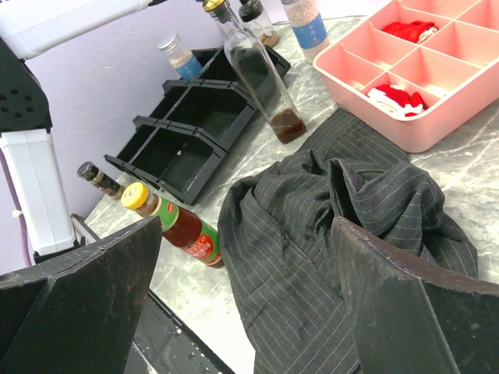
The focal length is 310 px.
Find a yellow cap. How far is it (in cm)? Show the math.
Location: (136, 194)
Endpoints: (128, 207), (142, 183)
Span in the image = √((142 - 128)² + (207 - 183)²) = 28 px
Physical span ≈ 3.3 cm
Depth = focal length × physical span / span in the image = 310 × 3.3 / 28 = 36.5 cm
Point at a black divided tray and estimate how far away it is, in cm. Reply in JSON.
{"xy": [179, 144], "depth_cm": 69.5}
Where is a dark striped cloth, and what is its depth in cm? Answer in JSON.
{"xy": [347, 173], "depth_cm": 30.1}
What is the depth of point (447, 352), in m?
0.060
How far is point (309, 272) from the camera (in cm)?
37.2
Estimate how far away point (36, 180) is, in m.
0.413
